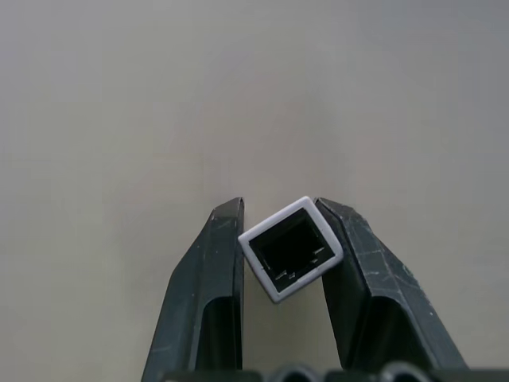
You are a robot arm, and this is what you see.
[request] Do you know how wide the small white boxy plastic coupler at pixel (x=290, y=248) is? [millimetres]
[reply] 21 mm
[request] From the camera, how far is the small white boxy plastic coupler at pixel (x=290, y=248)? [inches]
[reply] 3.1 in
